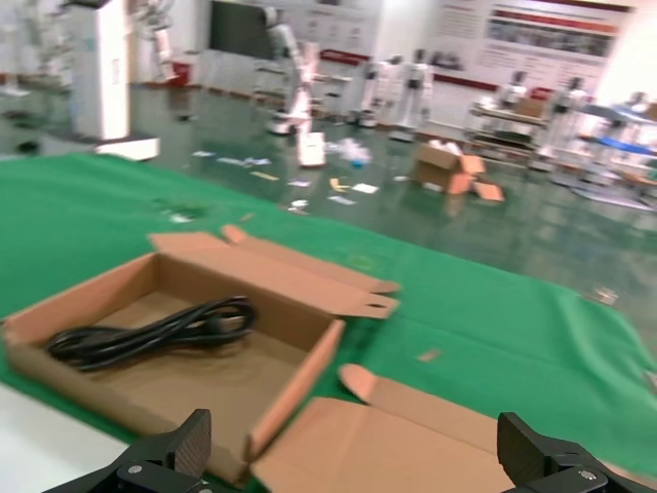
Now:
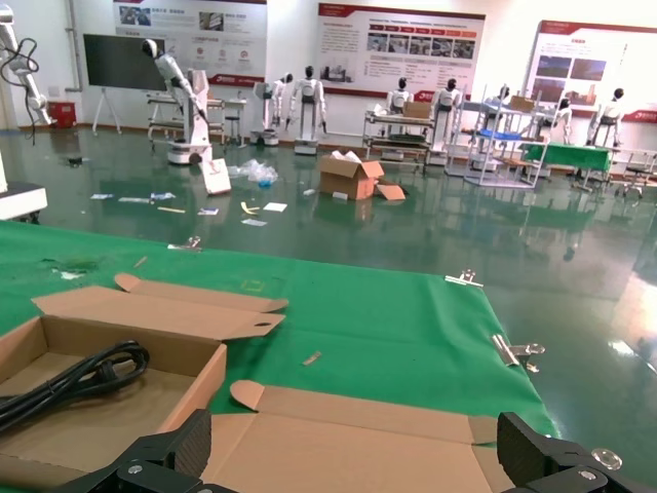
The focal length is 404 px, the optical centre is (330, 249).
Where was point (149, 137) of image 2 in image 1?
[251, 104]
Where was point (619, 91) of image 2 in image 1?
out of view
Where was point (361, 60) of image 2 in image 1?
[477, 47]
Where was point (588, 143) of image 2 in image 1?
out of view
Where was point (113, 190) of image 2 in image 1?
[215, 149]
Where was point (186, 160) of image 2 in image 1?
[284, 130]
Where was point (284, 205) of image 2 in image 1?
[374, 188]
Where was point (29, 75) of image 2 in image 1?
[162, 31]
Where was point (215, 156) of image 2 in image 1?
[313, 130]
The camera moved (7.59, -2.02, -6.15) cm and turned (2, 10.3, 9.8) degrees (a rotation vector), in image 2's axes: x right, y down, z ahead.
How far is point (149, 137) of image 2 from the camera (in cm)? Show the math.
Same point in image 1: (251, 104)
Lens distortion: small
Without the rotation = (251, 104) rotated by (-2, -10.3, -9.8) degrees = (150, 134)
Disparity in y = 134 - 137 = -3 px, too small to triangulate
Estimated depth ~ 709.5 cm
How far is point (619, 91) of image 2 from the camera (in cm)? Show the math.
Same point in image 1: out of view, so can't triangulate
Estimated depth ~ 595.6 cm
